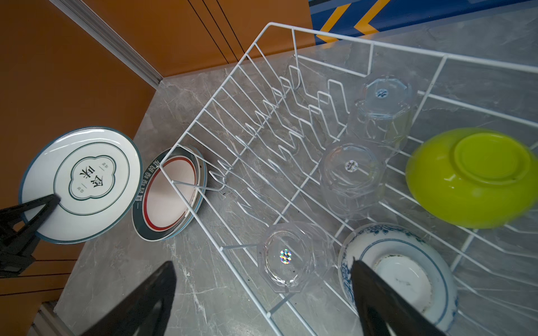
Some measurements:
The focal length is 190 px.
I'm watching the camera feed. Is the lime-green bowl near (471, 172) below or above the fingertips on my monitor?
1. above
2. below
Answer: 1.
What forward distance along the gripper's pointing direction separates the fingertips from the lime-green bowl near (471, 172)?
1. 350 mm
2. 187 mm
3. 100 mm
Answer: 3.
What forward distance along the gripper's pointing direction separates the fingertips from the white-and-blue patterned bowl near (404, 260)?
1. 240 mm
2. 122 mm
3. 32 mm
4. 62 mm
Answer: 4.
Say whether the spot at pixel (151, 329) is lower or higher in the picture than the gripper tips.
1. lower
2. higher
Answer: 1.
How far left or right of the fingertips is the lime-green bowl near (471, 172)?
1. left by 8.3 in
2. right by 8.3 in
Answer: 2.
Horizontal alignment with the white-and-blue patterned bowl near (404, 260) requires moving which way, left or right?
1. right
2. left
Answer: 1.
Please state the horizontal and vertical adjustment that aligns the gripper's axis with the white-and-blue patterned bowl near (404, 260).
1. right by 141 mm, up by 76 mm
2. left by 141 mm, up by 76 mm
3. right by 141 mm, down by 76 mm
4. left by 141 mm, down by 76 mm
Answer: 3.
